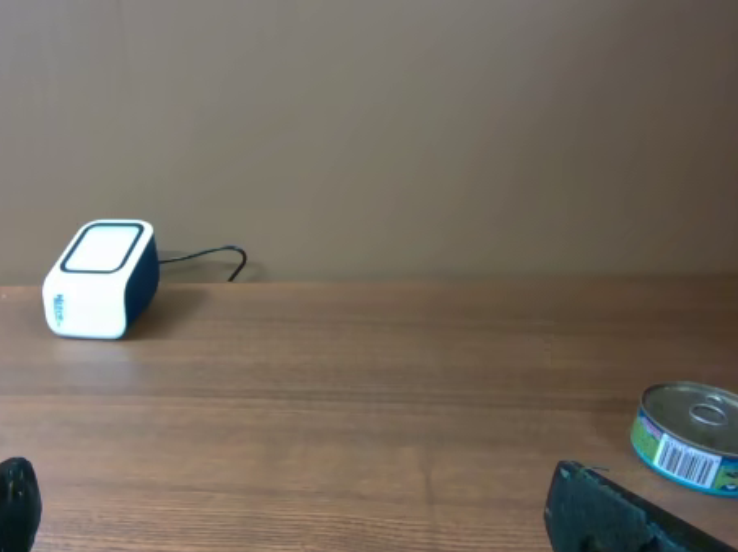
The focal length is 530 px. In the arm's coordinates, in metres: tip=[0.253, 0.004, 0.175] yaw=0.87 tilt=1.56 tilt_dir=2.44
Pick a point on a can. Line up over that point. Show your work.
Can: pixel (706, 433)
Where the gripper would land: below the picture
Offset right in the picture ≈ 0.254 m
Offset up in the picture ≈ 0.191 m
Picture right, in the arm's axes = (cos(yaw), sin(yaw)) = (cos(0.87), sin(0.87)) = (0.645, 0.764)
Picture up, in the arm's axes = (-sin(yaw), cos(yaw)) = (-0.764, 0.645)
Move = offset right · picture right + offset up · picture up = 0.254 · (0.645, 0.764) + 0.191 · (-0.764, 0.645) = (0.018, 0.317) m
Target = tip + move = (0.253, 0.004) + (0.018, 0.317) = (0.271, 0.321) m
Length of the move = √(0.018² + 0.317²) = 0.318 m
Lined up before moving (within 0.02 m)? 0.318 ≥ 0.02, so no
